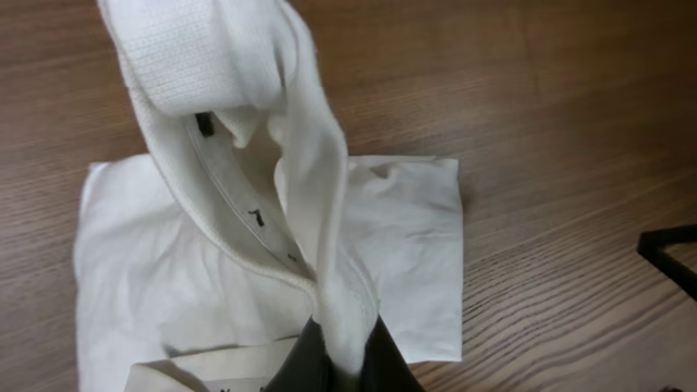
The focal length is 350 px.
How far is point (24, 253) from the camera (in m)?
0.212
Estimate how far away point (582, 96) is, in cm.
36.0
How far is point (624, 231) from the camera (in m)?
0.374
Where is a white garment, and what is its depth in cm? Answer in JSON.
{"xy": [187, 262], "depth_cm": 22.6}
